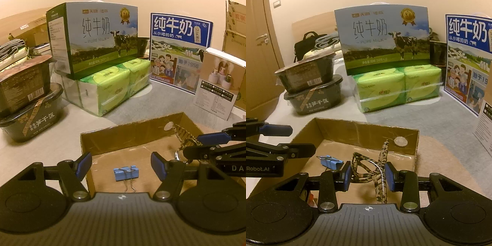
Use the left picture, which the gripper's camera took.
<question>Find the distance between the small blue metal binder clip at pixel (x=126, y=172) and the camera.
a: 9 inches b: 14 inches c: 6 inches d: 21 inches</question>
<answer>a</answer>
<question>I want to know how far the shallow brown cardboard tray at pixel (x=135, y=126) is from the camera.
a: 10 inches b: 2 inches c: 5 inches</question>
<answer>a</answer>
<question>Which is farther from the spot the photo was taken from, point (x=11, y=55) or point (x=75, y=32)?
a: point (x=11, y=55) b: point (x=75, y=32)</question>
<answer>a</answer>
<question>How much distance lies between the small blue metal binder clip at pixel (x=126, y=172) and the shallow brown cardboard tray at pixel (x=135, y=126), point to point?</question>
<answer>3 inches.</answer>
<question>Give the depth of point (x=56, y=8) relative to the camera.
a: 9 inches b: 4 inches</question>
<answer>a</answer>
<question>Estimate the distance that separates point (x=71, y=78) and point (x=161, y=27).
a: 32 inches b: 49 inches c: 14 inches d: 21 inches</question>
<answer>c</answer>
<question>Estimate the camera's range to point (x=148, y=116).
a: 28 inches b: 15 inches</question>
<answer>b</answer>
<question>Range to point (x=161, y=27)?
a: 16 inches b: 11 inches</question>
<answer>a</answer>
